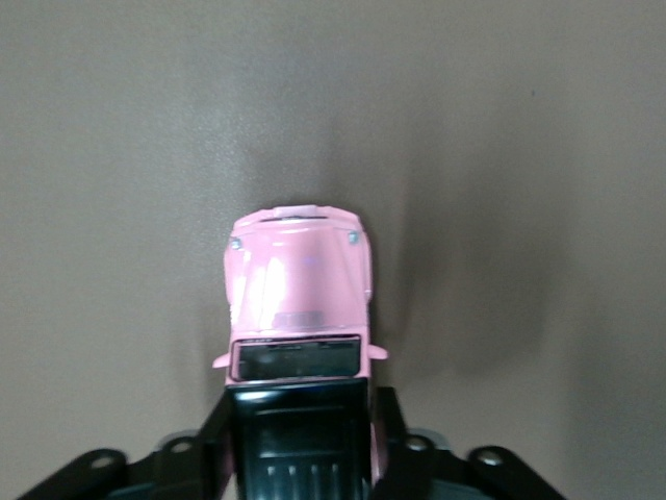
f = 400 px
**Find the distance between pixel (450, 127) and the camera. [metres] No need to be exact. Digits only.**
0.16

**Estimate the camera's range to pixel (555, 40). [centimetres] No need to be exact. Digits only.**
15

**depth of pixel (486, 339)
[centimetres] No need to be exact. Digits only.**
17

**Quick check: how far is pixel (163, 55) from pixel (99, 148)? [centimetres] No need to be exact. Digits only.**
4

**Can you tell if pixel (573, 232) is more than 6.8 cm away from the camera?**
Yes

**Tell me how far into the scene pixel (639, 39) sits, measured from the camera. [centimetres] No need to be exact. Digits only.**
15

